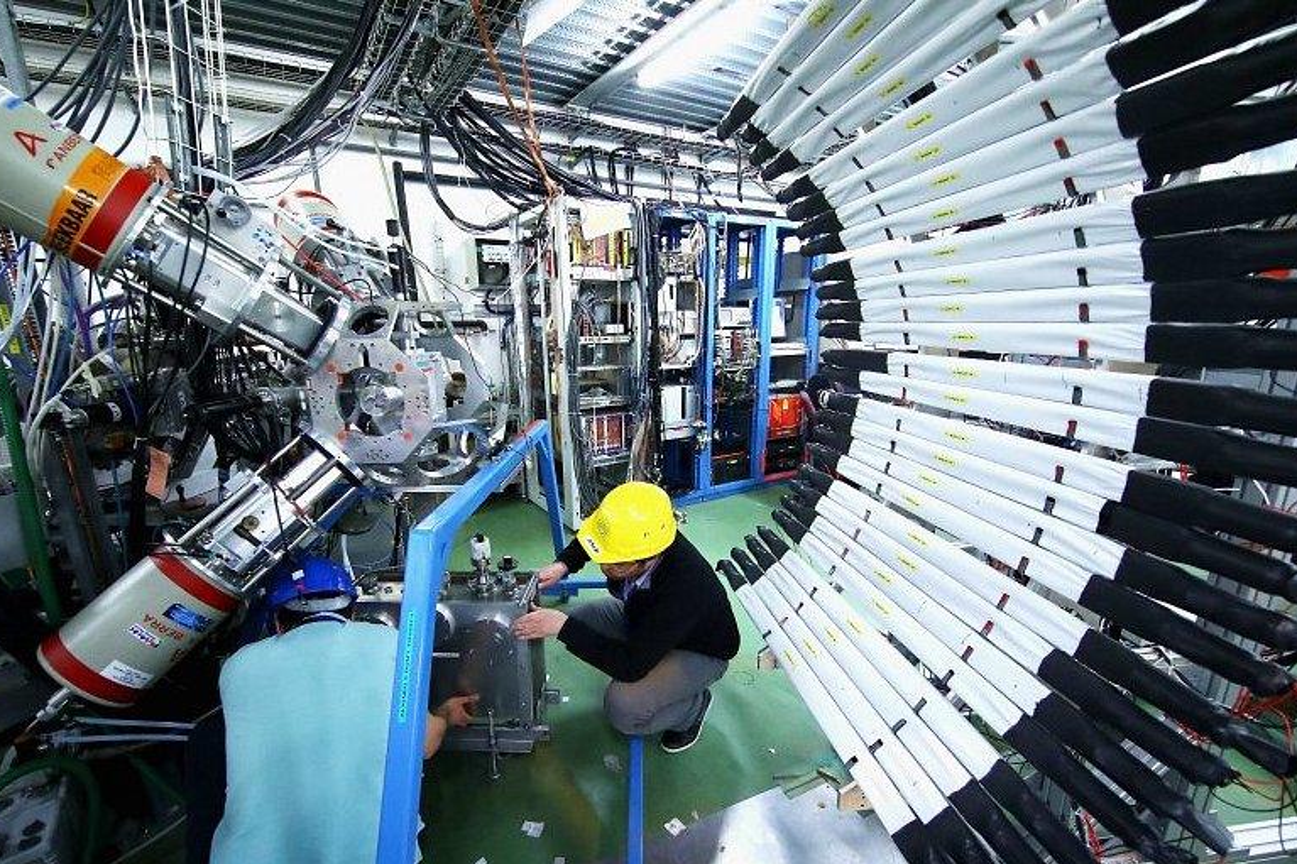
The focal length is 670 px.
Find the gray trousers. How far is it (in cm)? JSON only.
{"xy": [658, 685], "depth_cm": 215.0}
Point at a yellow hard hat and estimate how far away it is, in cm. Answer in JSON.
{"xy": [629, 524], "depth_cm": 194.8}
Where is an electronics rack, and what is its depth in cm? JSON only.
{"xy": [580, 342], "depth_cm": 375.3}
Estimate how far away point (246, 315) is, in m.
1.777
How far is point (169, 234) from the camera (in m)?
1.659
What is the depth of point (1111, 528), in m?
1.170
